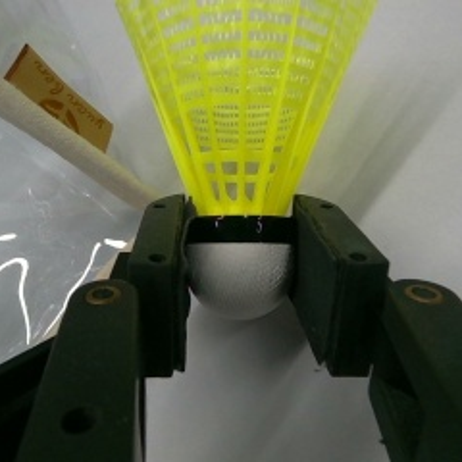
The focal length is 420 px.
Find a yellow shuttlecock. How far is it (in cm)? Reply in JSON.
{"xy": [243, 60], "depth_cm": 7.7}
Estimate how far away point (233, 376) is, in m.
0.11
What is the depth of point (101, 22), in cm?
17.0
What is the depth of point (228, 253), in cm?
8.3
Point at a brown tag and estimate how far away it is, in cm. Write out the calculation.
Location: (31, 76)
Edge pixels: (16, 62), (109, 136)
Apparent span = √((109 − 16)² + (136 − 62)²) = 119 px
True span ≈ 3.0 cm
Depth = focal length × true span / apparent span = 420 × 3.0 / 119 = 10.6 cm
